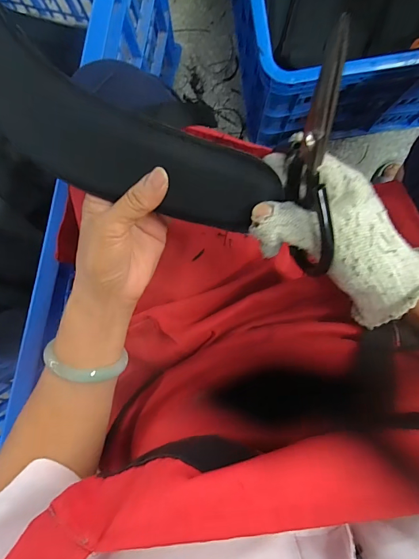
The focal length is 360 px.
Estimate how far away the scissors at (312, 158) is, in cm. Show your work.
Edge pixels: (338, 20), (319, 276)
Actual size across the line of sight: about 16.9 cm
Size in pixels = sqrt((338 - 319)^2 + (276 - 20)^2) = 257 px
Distance from the camera = focal length * actual size / size in pixels = 360 * 16.9 / 257 = 23.7 cm
